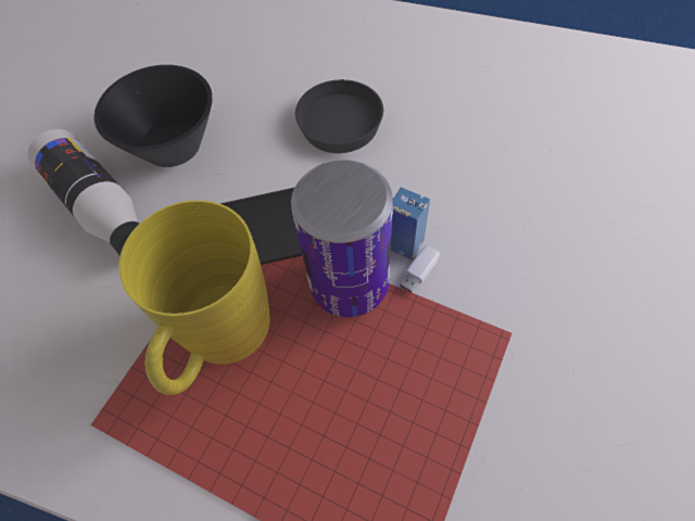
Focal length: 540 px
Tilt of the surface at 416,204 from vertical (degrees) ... 90 degrees
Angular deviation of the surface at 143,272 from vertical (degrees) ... 2 degrees
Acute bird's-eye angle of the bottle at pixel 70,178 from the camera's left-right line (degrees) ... 47 degrees
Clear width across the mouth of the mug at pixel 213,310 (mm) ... 82 mm
